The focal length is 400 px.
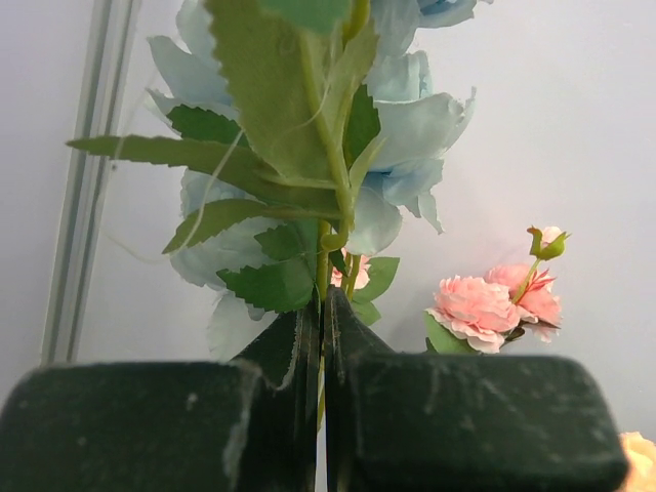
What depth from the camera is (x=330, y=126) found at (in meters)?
0.09

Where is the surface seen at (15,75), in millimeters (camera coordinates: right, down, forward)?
(-282, -156, 359)

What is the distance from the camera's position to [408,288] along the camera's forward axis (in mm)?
436

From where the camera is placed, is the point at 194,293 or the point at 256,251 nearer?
the point at 256,251

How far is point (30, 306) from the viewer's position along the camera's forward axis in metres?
0.47

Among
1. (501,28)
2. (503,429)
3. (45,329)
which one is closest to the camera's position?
(503,429)

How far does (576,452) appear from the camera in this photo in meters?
0.03

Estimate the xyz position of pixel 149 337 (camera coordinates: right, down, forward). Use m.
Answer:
(-0.232, 0.115, 0.516)

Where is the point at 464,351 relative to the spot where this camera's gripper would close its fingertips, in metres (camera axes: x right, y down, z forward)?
(0.108, 0.061, 0.160)

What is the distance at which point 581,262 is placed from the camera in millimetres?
398

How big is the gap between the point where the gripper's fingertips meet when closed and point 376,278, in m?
0.21

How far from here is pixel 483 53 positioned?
383 millimetres

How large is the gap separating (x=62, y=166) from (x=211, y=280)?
428 mm

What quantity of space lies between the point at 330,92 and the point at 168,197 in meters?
0.43

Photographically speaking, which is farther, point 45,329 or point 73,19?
point 45,329

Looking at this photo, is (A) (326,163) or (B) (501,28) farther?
(B) (501,28)

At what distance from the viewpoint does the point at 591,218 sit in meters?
0.39

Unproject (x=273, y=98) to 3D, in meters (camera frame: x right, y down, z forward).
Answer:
(-0.011, -0.029, 0.078)

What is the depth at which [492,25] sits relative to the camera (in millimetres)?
377

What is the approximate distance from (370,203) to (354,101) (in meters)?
0.03

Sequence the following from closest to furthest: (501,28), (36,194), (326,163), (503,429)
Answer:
(503,429), (326,163), (501,28), (36,194)

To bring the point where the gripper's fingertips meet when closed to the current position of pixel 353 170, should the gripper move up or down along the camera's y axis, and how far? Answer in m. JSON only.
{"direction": "up", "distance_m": 0.039}

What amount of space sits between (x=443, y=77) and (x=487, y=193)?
0.402 ft

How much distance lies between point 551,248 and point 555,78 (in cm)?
16.6

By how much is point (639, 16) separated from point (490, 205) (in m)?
0.20

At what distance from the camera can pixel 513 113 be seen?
15.24 inches

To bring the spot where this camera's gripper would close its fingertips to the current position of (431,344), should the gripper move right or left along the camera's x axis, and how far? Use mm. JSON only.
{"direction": "right", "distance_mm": 84}
